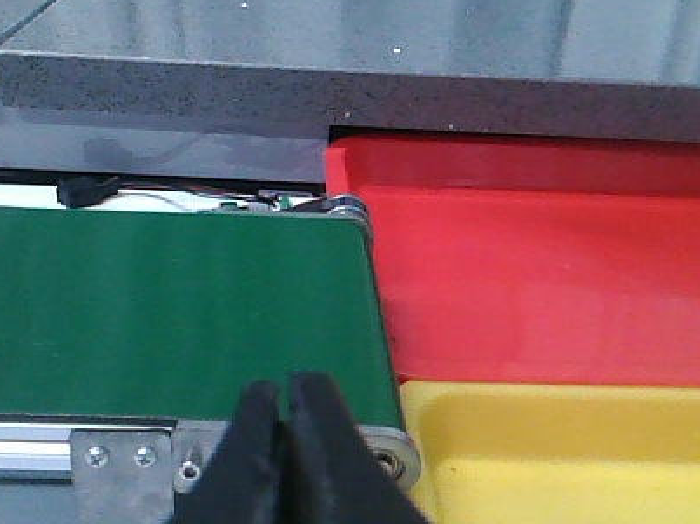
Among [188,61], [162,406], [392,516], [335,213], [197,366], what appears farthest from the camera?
[188,61]

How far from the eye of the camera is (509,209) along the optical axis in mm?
577

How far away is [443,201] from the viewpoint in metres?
0.584

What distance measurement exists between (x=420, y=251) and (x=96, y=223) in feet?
0.677

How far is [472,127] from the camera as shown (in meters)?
0.566

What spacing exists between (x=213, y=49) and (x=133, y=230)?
218 mm

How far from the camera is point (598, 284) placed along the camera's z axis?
50.4 centimetres

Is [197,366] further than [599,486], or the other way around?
[599,486]

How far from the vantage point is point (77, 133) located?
0.569 m

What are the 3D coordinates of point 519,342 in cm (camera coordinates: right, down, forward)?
(8.6, 4.0, 44.9)

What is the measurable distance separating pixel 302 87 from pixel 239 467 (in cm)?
47.8

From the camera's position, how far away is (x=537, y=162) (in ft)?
1.919

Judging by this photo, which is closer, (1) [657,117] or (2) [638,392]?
(2) [638,392]

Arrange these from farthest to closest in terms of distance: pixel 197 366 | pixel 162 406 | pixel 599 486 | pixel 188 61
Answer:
pixel 188 61 → pixel 599 486 → pixel 197 366 → pixel 162 406

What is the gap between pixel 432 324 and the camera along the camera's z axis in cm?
45.7

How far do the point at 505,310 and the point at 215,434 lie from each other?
0.766ft

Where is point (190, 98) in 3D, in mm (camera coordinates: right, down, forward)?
(-104, -107, 548)

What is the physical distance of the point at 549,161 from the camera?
58.5 cm

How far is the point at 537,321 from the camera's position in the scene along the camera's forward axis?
0.465 m

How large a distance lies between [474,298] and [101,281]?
0.707 feet

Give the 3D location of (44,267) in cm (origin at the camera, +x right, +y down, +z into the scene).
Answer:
(-13.0, 0.2, 35.7)

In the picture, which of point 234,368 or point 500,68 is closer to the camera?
point 234,368

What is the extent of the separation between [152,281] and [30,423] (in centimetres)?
9.0
